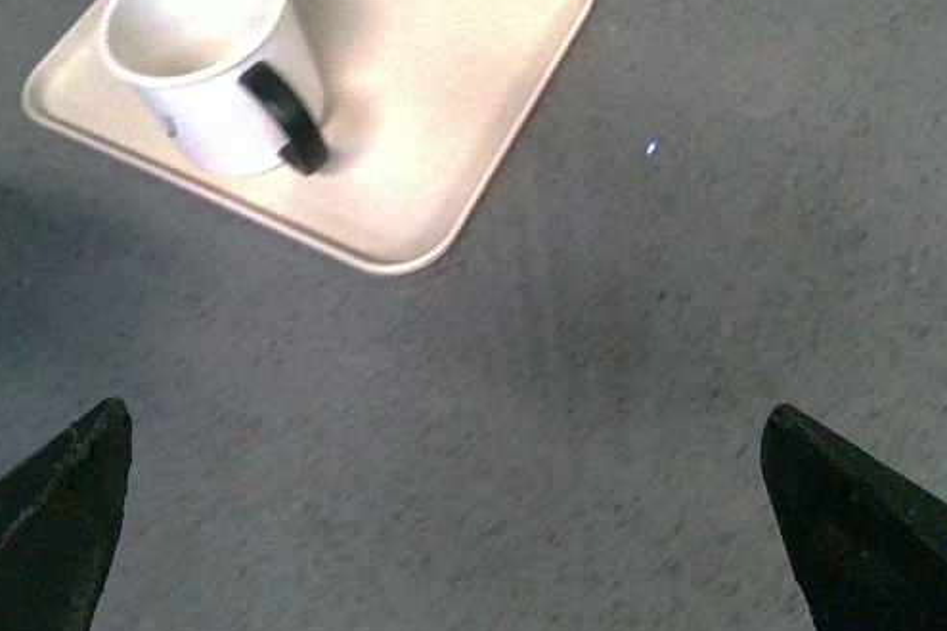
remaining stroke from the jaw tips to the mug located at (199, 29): 329 millimetres
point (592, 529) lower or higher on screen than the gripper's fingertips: lower
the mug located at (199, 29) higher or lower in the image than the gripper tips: higher
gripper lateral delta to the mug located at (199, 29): 107 millimetres left
